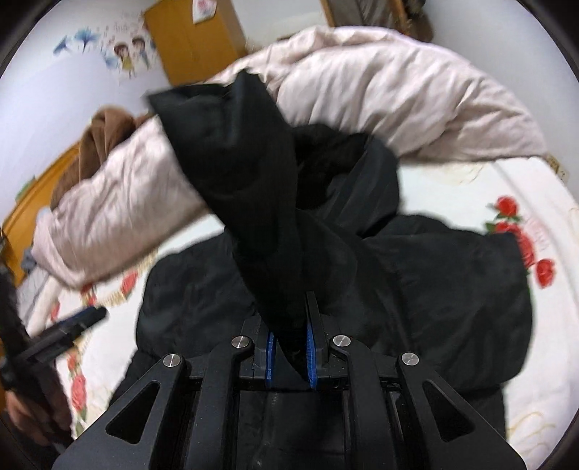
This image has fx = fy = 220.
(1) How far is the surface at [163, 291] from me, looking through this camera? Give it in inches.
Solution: 10.9 inches.
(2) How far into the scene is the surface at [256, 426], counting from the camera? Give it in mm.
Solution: 156 millimetres.
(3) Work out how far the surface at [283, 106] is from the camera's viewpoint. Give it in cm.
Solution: 37.6 centimetres.
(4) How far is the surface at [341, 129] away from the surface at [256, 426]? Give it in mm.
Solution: 455 millimetres.
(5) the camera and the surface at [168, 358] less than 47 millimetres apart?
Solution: No.
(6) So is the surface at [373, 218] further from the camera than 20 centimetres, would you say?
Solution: Yes.
